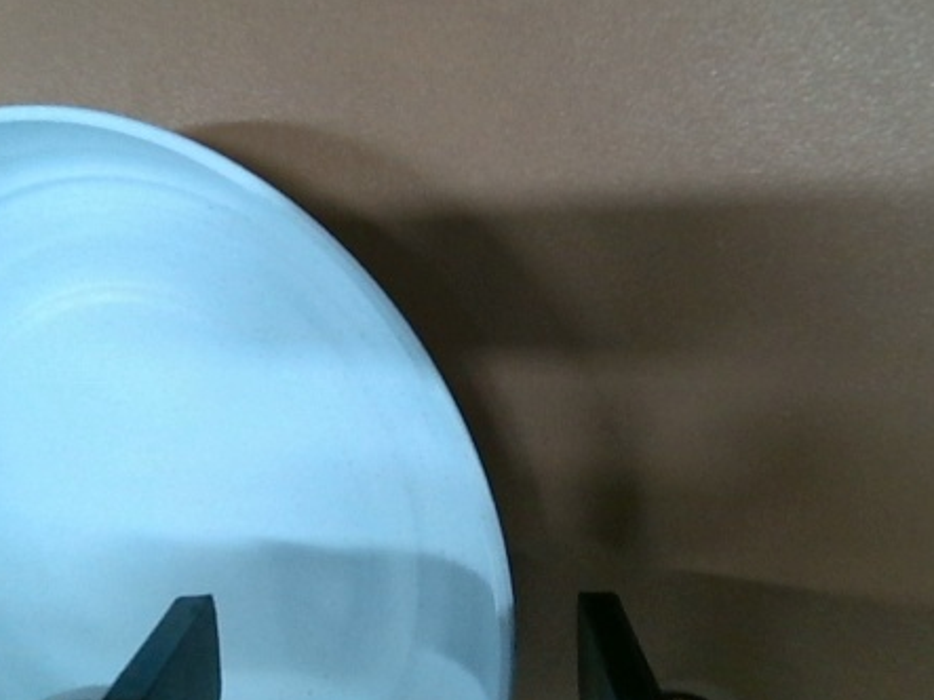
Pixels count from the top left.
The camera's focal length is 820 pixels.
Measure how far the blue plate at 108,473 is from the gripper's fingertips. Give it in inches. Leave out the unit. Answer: 3
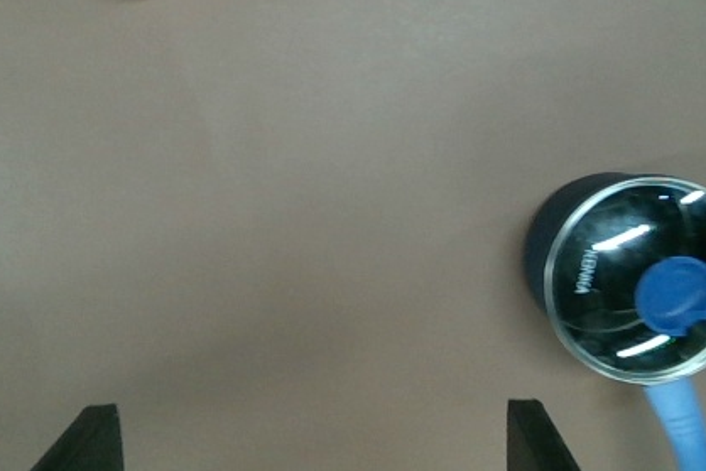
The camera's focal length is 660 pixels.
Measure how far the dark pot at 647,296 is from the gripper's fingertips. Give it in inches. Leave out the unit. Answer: 15
